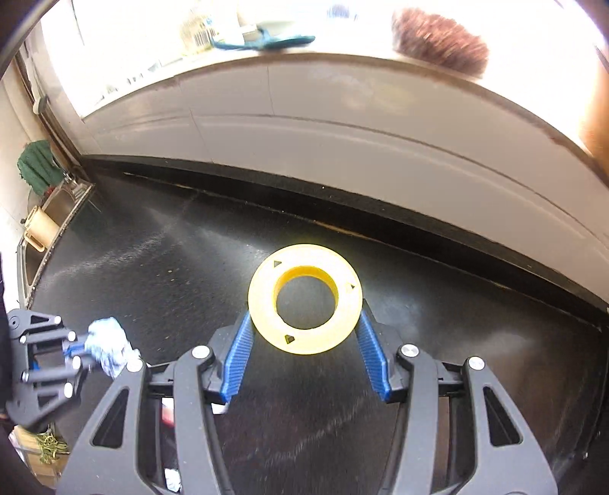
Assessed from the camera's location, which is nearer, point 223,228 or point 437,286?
point 437,286

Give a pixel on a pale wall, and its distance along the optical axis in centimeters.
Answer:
(342, 125), 16.0 centimeters

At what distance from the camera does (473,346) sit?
16.7 cm

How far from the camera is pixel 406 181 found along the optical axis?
0.583ft

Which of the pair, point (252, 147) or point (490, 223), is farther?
point (252, 147)

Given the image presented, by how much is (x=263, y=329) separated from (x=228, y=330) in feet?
0.06

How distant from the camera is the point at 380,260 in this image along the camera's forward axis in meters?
0.22

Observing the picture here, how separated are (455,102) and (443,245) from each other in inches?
5.26

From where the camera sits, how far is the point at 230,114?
0.19 meters

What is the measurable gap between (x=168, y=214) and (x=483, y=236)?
0.38 meters

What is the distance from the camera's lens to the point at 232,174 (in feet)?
0.83

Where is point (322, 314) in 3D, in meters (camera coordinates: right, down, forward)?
(0.014, 0.057, 0.203)

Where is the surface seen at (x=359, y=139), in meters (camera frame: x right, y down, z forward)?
(0.041, -0.086, 0.165)

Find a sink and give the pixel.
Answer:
(58, 213)

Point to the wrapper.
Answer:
[108, 344]

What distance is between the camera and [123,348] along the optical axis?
5.46 inches

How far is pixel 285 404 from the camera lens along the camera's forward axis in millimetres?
165

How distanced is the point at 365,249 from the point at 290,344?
6.04 inches

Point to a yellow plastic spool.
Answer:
(305, 298)

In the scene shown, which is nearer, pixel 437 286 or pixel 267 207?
pixel 437 286

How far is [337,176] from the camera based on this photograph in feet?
0.69
